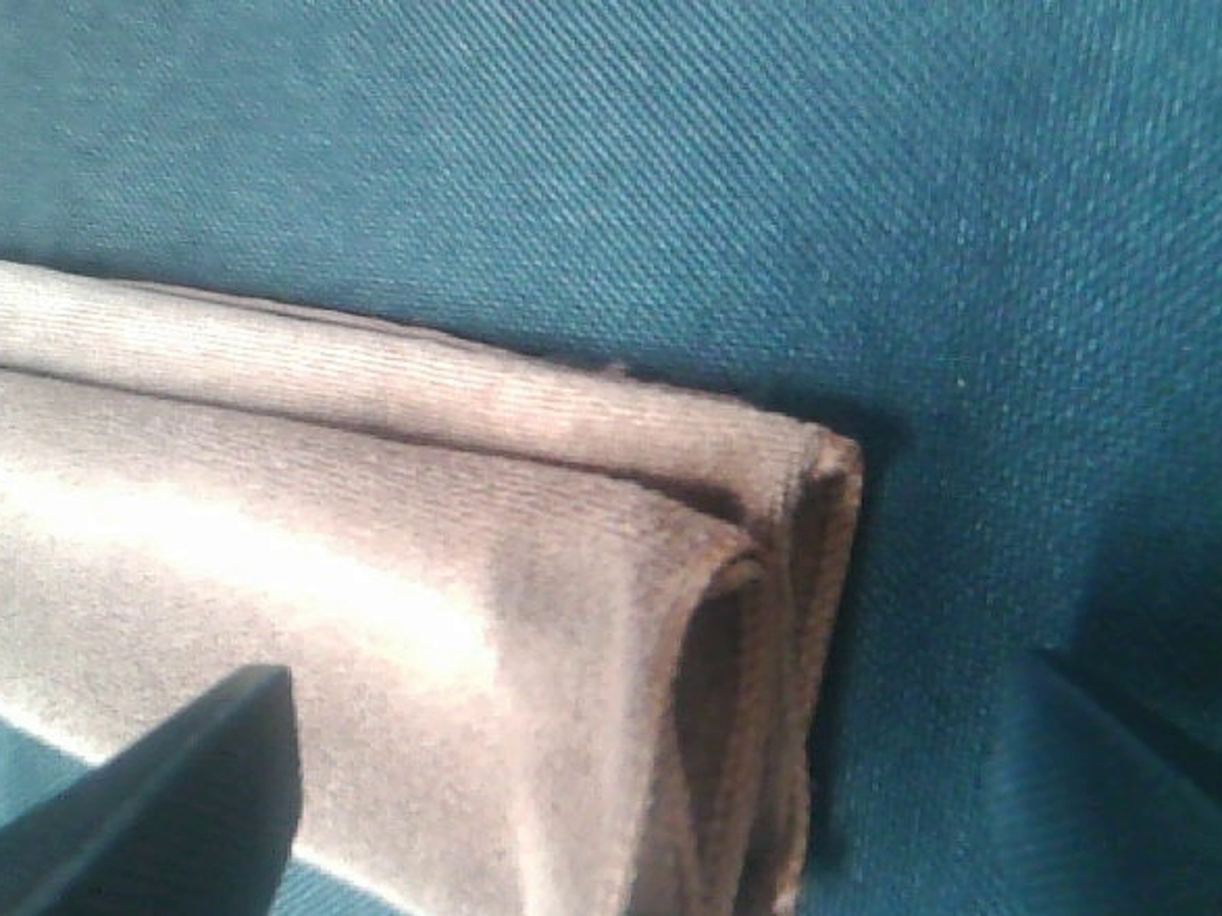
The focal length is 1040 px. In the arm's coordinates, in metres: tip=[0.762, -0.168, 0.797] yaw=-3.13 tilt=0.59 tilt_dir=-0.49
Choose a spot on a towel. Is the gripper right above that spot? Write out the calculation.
Towel: pixel (542, 583)
Going straight down, the gripper lands at: (639, 734)
Error right in the picture: about -0.017 m
Error up in the picture: about 0.014 m
Picture right, in the arm's axes = (cos(yaw), sin(yaw)) = (cos(-3.13), sin(-3.13)) = (-1.000, -0.012)
Picture up, in the arm's axes = (-sin(yaw), cos(yaw)) = (0.012, -1.000)
Move = error right * picture right + error up * picture up = -0.017 * (-1.000, -0.012) + 0.014 * (0.012, -1.000) = (0.017, -0.014) m
New position = tip + move = (0.762, -0.168) + (0.017, -0.014) = (0.779, -0.182) m
Distance to move = sqrt(0.017^2 + (-0.014)^2) = 0.022 m
Lined up (within 0.02 m)? 0.022 >= 0.02, so no
